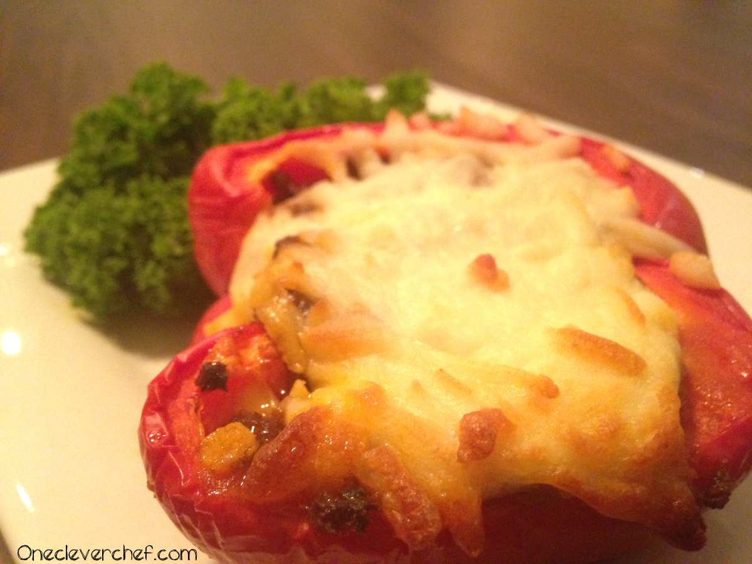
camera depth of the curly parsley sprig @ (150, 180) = 0.205 m
